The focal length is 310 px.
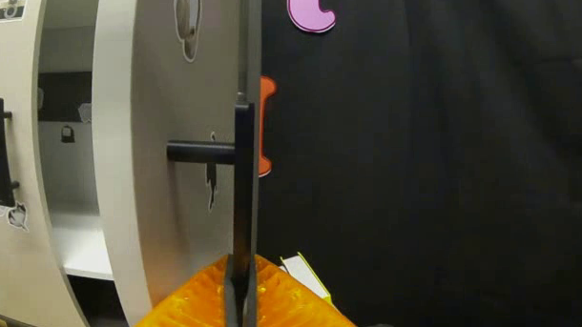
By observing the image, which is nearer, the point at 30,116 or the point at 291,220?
the point at 30,116

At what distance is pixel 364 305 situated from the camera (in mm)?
897

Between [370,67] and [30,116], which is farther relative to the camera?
[370,67]

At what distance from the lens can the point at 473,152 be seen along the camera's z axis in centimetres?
68.9

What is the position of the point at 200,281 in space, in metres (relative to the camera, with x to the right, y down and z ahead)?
(-0.034, 0.057, 0.114)

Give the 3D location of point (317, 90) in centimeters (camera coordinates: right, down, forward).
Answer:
(6.3, -18.7, 67.9)

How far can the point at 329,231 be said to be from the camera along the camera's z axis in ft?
2.56

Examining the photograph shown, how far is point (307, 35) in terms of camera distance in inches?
25.09

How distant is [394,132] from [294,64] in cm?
35.9

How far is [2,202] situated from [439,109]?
34.56 inches

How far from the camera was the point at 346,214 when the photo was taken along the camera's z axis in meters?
0.79

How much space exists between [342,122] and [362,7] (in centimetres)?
34.7

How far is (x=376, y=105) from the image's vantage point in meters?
0.76

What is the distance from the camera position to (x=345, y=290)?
2.788 feet

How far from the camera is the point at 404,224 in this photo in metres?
0.86

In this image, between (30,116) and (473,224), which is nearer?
(30,116)

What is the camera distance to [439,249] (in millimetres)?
787

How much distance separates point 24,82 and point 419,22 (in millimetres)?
905

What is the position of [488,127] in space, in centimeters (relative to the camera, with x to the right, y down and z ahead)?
(49.6, -7.6, 64.8)

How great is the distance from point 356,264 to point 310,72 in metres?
0.61

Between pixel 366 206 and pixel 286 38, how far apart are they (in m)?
0.53
